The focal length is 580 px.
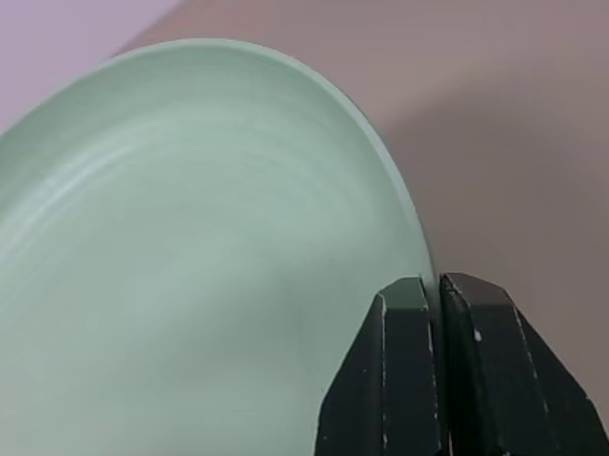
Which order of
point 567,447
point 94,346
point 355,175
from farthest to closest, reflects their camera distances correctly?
point 94,346 → point 355,175 → point 567,447

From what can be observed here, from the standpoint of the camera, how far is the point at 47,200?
0.198 metres

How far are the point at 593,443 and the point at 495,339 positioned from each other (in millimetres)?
17

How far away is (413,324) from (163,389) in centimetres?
9.1

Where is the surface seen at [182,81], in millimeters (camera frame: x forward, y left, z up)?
(172, 35, 43)

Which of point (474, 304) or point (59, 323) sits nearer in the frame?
point (474, 304)

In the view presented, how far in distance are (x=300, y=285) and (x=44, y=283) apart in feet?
0.320

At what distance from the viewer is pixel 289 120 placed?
0.148 m

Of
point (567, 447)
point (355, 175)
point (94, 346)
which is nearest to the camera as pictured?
point (567, 447)

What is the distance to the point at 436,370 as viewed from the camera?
73 millimetres

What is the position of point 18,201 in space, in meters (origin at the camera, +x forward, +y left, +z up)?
(0.200, 0.095, 0.009)

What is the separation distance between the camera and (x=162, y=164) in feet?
0.582

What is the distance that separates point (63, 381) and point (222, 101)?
94 mm

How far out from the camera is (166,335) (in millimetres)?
156

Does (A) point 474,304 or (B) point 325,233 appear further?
(B) point 325,233

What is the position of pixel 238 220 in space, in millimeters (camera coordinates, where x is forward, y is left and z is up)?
(155, 17, 2)

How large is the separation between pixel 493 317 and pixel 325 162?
70 mm

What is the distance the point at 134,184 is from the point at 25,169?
0.042m

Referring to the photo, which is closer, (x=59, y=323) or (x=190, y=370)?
(x=190, y=370)

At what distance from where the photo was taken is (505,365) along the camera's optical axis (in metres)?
0.070

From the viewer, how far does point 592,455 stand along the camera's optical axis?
0.061 metres

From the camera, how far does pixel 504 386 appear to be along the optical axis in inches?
2.66

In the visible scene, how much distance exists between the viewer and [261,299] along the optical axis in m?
0.143
